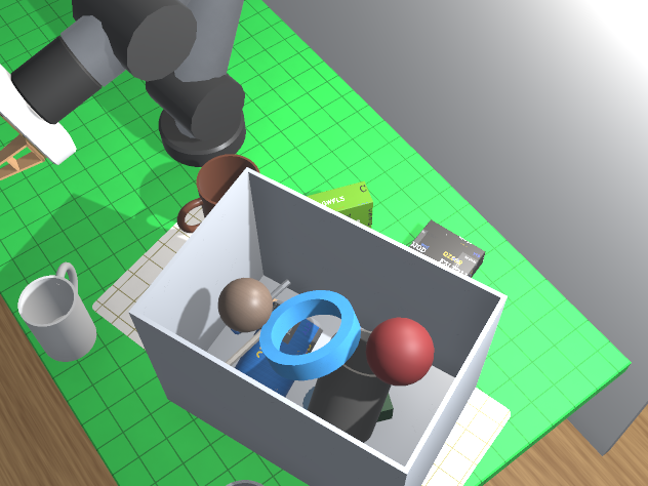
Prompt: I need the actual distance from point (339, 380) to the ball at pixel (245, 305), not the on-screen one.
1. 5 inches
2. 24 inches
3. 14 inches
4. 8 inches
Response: 1.

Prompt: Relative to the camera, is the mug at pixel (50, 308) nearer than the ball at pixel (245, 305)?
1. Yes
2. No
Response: 2.

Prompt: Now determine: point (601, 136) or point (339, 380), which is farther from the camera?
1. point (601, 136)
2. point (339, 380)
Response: 1.

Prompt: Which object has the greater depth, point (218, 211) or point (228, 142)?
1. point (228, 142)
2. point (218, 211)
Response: 1.

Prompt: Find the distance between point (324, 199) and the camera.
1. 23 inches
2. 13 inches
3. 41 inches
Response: 3.

